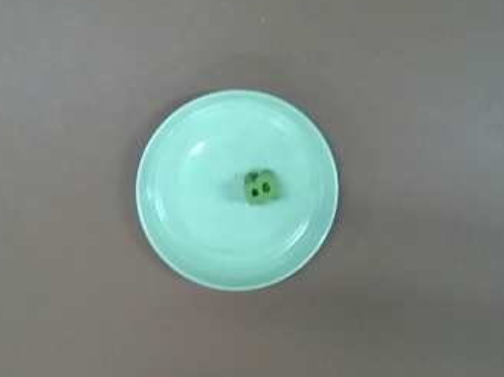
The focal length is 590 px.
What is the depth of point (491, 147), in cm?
59.9
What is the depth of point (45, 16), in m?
0.601
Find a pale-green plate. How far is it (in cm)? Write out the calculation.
Position in the image: (203, 229)
Edge pixels: (136, 190), (338, 190)
Size in the image = 338 − 136 = 202 px
Real size ≈ 20.1 cm
Distance from the camera = focal length × real size / size in the image = 590 × 20.1 / 202 = 58.7 cm
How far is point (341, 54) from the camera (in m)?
0.593
